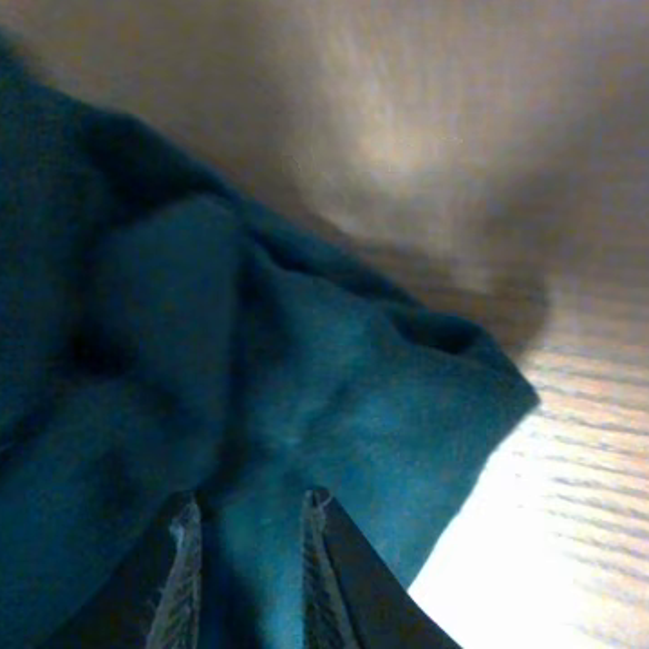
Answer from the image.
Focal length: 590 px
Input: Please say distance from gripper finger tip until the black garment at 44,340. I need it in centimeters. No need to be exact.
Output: 8 centimeters
